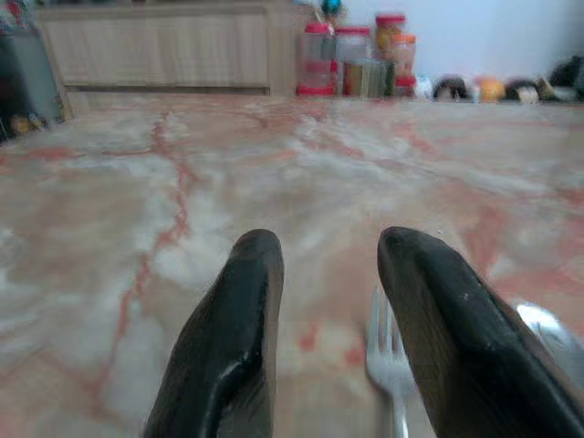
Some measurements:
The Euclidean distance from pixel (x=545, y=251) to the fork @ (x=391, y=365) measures 14.9 cm.
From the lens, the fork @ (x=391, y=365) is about 16.1 cm away.
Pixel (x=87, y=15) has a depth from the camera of 84.0 cm.
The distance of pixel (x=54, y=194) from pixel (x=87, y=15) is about 71.8 cm.
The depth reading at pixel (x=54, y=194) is 33.0 cm.
